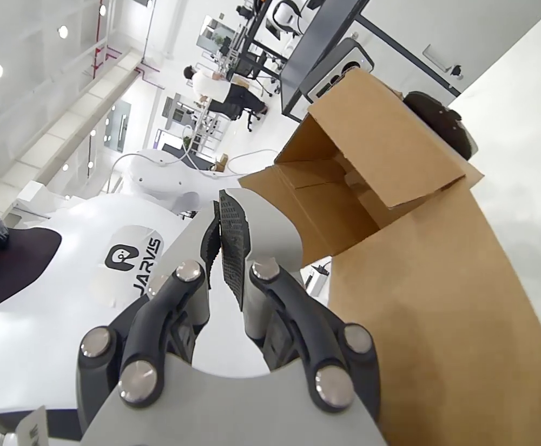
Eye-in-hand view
Assess if the surface at column 379, row 92 is at a larger distance from the camera than the surface at column 166, row 61. Write 1 for yes and 0 for no.
Answer:
0
For my depth test, please say which of the surface at column 70, row 251 and the surface at column 109, row 134 is the farther object.
Answer:
The surface at column 109, row 134.
Is distance camera to the surface at column 343, row 353 smaller than 3.7 inches? Write 1 for yes and 0 for no.
Answer:
1
Which one is closer up, the surface at column 414, row 132 or the surface at column 274, row 134?
Answer:
The surface at column 414, row 132.
